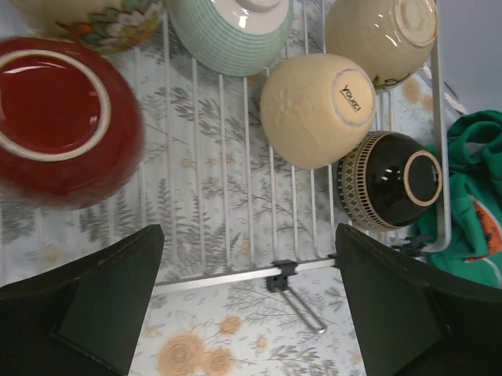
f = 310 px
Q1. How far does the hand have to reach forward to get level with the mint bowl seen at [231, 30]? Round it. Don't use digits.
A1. Sixteen centimetres

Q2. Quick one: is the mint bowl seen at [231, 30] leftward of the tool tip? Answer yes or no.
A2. Yes

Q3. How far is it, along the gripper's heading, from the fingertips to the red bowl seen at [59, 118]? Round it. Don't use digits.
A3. Five centimetres

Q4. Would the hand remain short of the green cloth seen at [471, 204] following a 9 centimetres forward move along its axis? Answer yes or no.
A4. Yes

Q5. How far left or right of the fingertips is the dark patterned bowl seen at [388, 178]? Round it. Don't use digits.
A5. Thirteen centimetres right

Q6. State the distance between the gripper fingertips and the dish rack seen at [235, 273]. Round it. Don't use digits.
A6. Twelve centimetres

